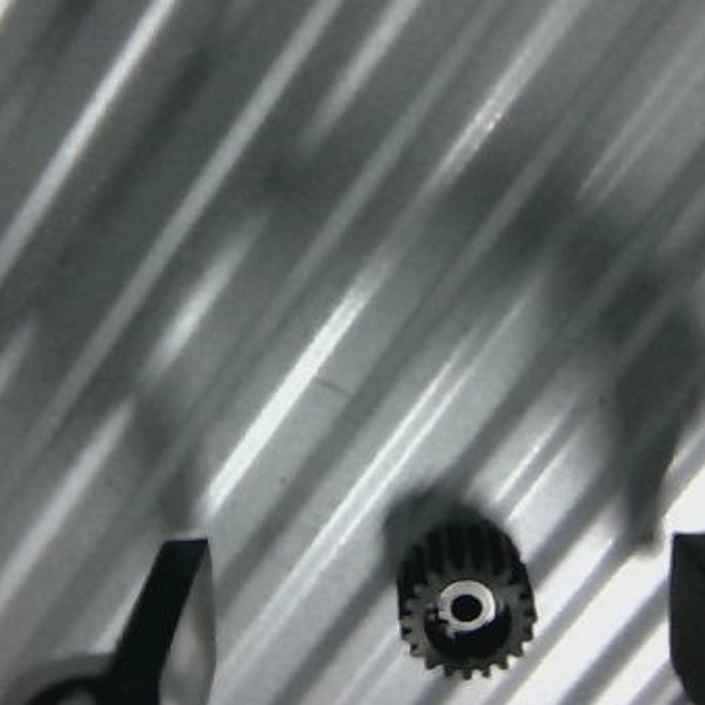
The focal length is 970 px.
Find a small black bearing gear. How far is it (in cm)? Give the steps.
Location: (466, 593)
Edge pixels: (400, 611), (529, 588)
Apparent size = √((529 - 400)² + (611 - 588)²) = 131 px
Real size ≈ 2.0 cm
Depth = focal length · real size / apparent size = 970 · 2.0 / 131 = 14.8 cm
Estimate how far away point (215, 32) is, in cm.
14.6
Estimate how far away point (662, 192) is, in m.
0.149
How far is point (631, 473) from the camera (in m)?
0.158
